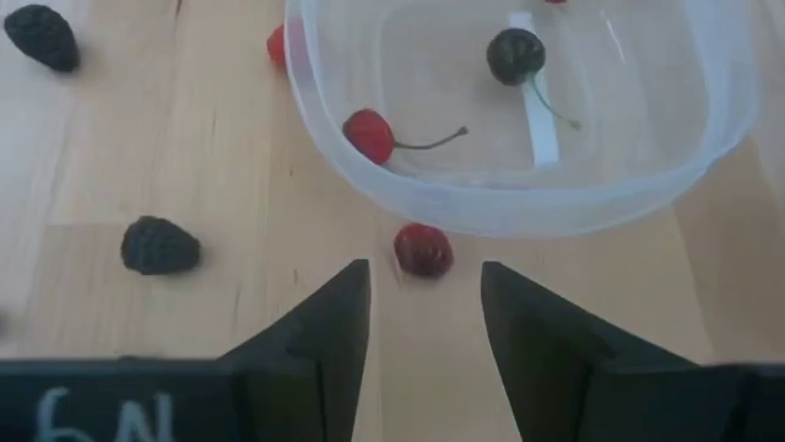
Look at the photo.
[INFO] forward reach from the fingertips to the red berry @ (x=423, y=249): 1.9 in
